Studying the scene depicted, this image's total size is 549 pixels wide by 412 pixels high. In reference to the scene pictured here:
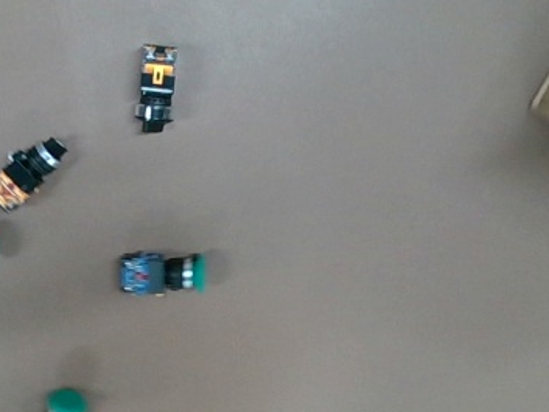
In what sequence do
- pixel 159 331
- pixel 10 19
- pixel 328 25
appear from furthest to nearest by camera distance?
pixel 159 331, pixel 328 25, pixel 10 19

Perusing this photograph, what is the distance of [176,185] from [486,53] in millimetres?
317

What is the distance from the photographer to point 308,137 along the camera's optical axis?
57.8 centimetres

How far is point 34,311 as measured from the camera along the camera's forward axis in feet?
1.864

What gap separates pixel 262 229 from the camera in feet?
1.936

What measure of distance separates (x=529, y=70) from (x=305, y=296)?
12.01 inches

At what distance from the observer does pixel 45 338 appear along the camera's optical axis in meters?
0.576

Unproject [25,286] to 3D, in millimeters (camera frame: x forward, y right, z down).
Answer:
(561, -242, 79)

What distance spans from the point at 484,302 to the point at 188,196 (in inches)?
12.87

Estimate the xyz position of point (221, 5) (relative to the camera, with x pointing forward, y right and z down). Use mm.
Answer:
(538, -48, -180)

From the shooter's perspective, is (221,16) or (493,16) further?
(493,16)

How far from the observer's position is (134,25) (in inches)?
20.77

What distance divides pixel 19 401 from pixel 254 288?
26.7 cm

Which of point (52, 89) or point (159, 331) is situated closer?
point (52, 89)

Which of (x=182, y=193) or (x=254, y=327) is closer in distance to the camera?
(x=182, y=193)

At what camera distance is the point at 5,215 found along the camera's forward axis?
1.782 ft

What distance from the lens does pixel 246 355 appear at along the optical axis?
61.7 cm

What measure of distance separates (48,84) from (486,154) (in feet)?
1.383

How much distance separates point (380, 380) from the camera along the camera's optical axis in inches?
25.56

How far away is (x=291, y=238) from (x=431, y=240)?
14.2 centimetres

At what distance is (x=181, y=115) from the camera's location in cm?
55.2

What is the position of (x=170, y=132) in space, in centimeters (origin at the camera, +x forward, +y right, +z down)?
(55.4, -9.7, -6.8)

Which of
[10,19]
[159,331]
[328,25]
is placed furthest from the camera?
[159,331]
